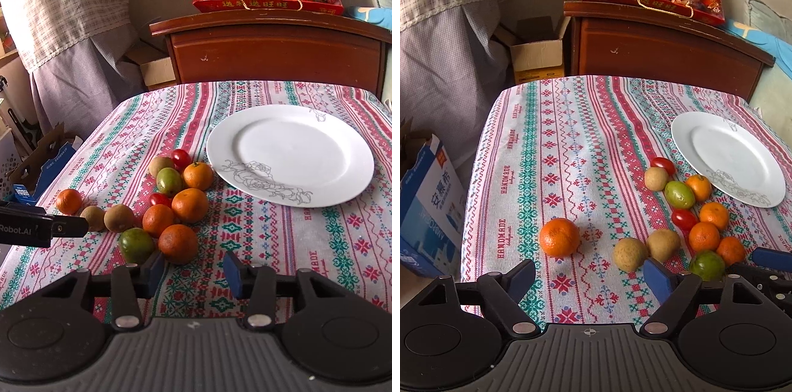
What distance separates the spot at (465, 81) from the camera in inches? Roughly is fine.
15

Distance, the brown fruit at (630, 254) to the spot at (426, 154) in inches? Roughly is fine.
16

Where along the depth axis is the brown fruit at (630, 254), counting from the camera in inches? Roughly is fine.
6

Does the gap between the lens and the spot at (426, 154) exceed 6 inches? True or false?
True.

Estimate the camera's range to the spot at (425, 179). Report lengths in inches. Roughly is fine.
14

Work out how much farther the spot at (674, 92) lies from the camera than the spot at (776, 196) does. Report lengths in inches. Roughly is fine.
6

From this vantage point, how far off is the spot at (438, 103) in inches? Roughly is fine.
15

